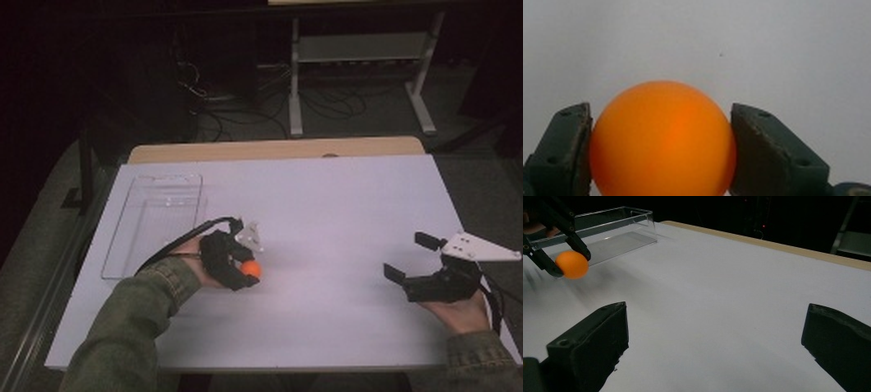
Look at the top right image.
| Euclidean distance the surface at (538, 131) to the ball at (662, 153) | 4.3 in |
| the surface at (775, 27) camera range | 7.0 in |
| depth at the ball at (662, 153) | 3.0 in |
